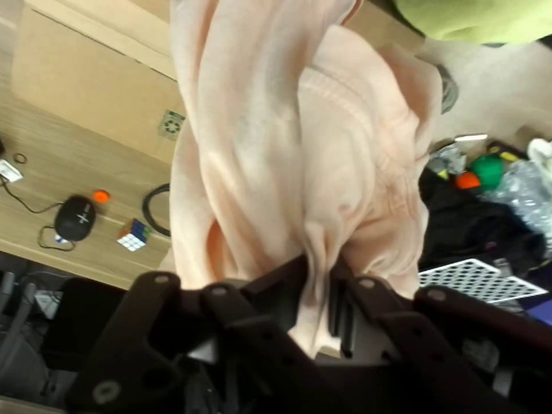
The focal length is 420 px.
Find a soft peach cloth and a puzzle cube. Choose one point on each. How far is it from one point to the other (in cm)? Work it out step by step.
Soft peach cloth: at (314, 110), depth ≈ 14.5 cm
Puzzle cube: at (134, 232), depth ≈ 118.1 cm
Offset across the image ≈ 32.4 cm
Depth offset = 118.1 − 14.5 = 103.6 cm
Distance = √(offset across the image² + depth offset²) = √(32.4² + 103.6²) = 108.5 cm
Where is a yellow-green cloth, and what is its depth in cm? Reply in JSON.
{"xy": [470, 20], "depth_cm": 42.3}
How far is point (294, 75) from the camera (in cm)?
14.7
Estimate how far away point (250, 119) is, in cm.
15.0
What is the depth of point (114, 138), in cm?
66.7
